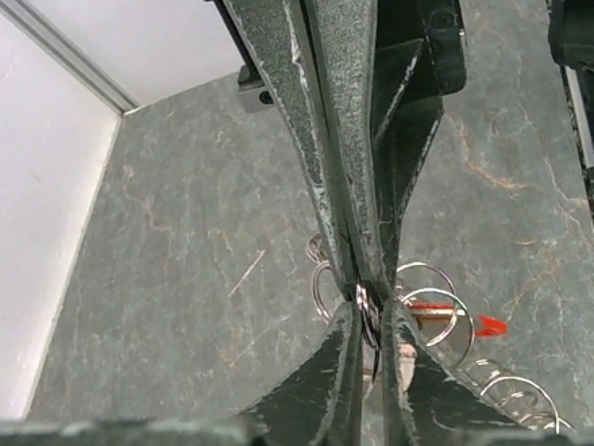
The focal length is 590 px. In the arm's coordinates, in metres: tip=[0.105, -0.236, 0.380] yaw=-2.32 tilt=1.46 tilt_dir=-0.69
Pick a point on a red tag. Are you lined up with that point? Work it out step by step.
Red tag: at (492, 323)
Spot straight below the gripper: (371, 312)
Offset right in the picture ≈ -0.057 m (as if seen from straight overhead; perspective puts the point's pixel right of the landing spot)
Offset up in the picture ≈ 0.158 m
Picture right, in the arm's axes = (cos(yaw), sin(yaw)) = (cos(-2.32), sin(-2.32)) = (-0.681, -0.732)
Picture up, in the arm's axes = (-sin(yaw), cos(yaw)) = (0.732, -0.681)
Move = offset right × picture right + offset up × picture up = -0.057 × (-0.681, -0.732) + 0.158 × (0.732, -0.681) = (0.154, -0.066) m
Goal = tip + move = (0.105, -0.236) + (0.154, -0.066) = (0.259, -0.302) m
Distance to move = √(0.154² + (-0.066)²) = 0.168 m
Lined up (within 0.02 m)? 0.168 ≥ 0.02, so no
